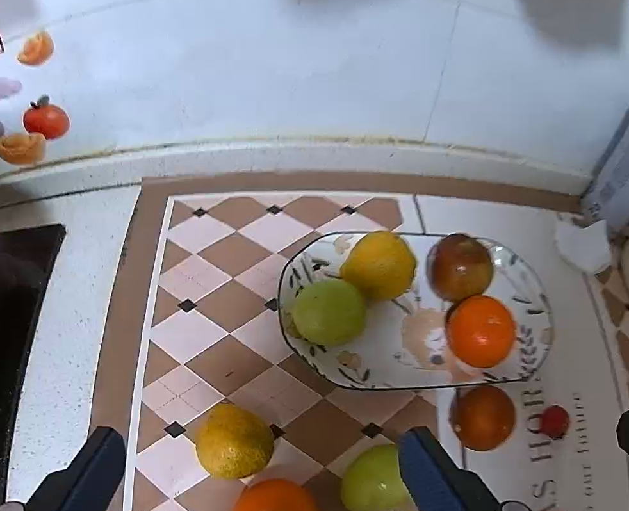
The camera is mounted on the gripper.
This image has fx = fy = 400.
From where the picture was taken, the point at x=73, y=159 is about four hundred twenty-five millimetres away.
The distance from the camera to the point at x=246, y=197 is four hundred fifty millimetres.
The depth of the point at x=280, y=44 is three hundred fifty millimetres.
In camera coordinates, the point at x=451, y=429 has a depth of three hundred ten millimetres.
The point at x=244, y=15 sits three hundred eighteen millimetres from the camera.
